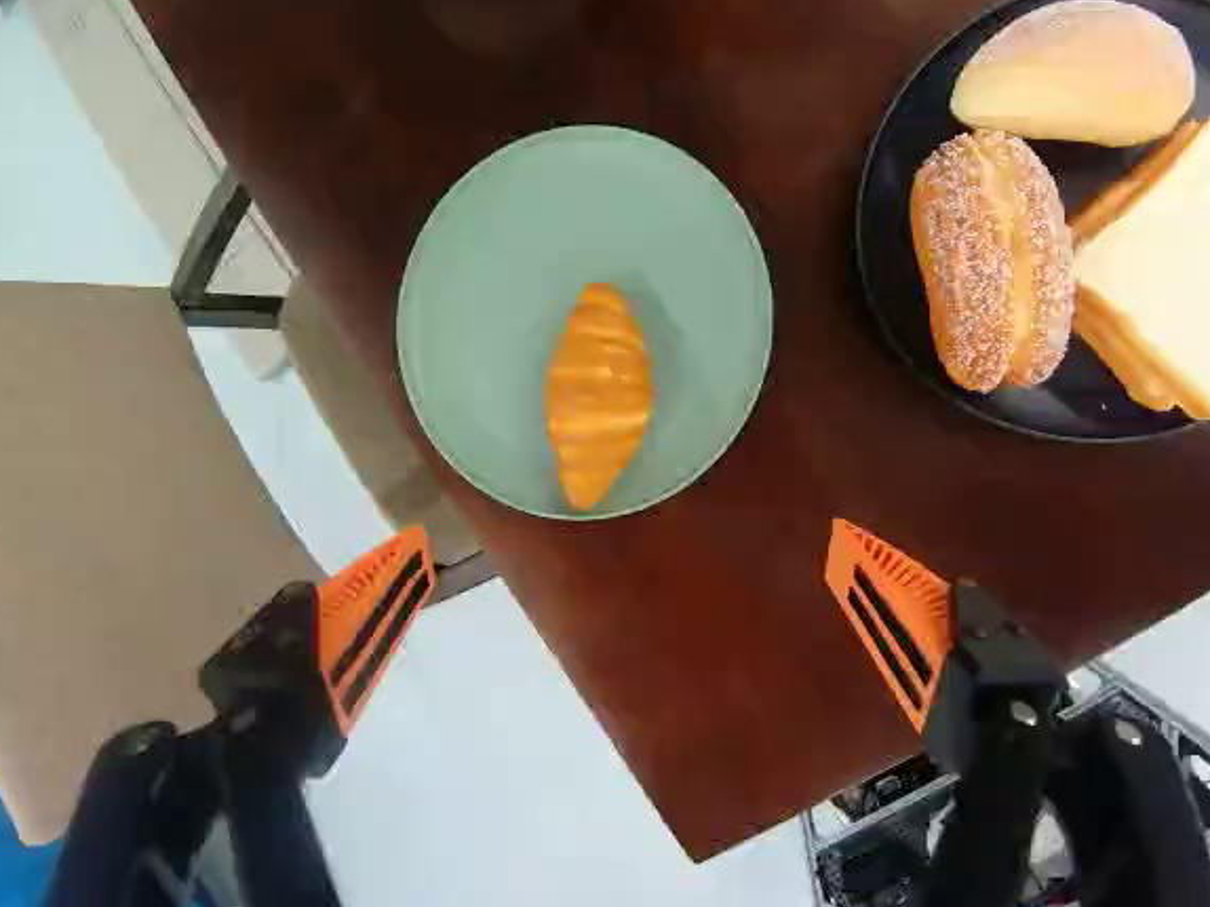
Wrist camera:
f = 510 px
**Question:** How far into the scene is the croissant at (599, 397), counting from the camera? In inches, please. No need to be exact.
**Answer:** 12 inches.

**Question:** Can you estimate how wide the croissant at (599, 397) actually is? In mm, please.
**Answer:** 67 millimetres.

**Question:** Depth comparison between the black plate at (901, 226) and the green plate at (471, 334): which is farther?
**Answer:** The green plate.

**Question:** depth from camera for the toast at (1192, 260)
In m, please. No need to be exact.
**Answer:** 0.25 metres.

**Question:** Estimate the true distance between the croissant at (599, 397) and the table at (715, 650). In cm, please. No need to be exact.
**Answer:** 19 centimetres.

